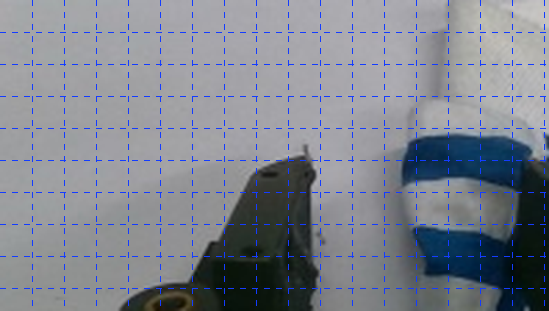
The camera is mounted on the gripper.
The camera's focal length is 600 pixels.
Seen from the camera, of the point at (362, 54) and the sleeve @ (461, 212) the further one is the point at (362, 54).
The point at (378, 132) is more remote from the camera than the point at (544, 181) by 4.7 cm.
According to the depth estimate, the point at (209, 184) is 11.7 cm from the camera.
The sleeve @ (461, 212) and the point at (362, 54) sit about 5.4 cm from each other.
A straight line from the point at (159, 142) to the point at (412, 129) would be 4.9 cm long.
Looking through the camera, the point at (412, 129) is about 11.2 cm away.
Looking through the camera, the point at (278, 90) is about 13.1 cm away.
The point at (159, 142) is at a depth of 12.1 cm.
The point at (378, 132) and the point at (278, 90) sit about 2.3 cm from each other.
